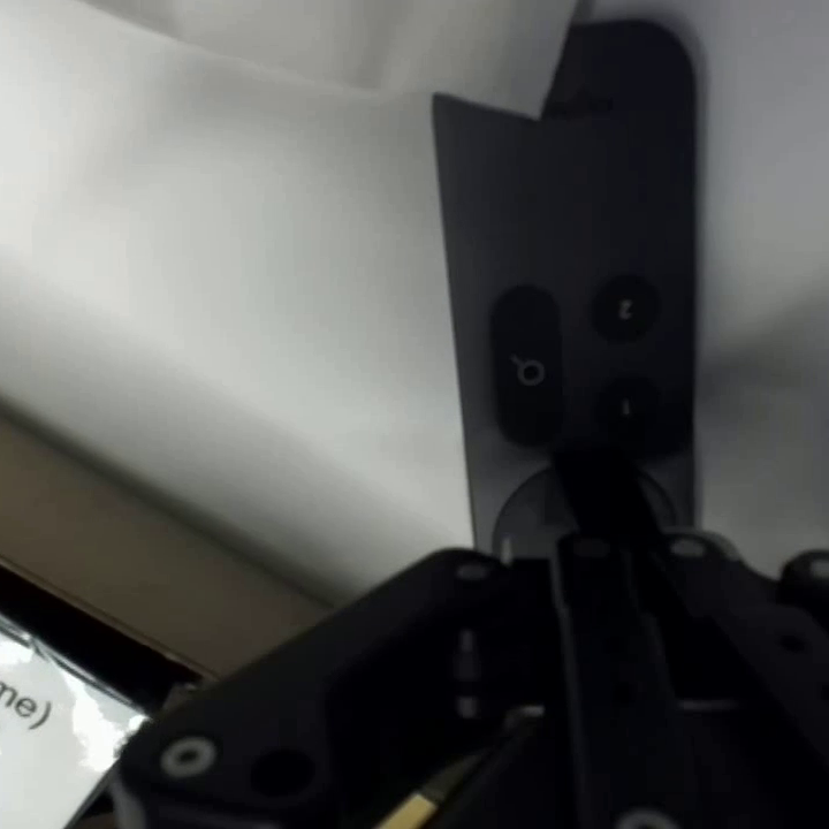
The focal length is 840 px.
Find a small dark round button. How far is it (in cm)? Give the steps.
Position in the image: (628, 303)
Edges: (600, 334), (649, 284)
Size in the image = √((649 - 600)² + (334 - 284)²) = 70 px
Real size ≈ 1.3 cm
Distance from the camera = focal length · real size / size in the image = 840 · 1.3 / 70 = 15.6 cm
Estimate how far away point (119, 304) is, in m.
0.161
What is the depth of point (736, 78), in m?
0.149
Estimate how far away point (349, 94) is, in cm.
14.8
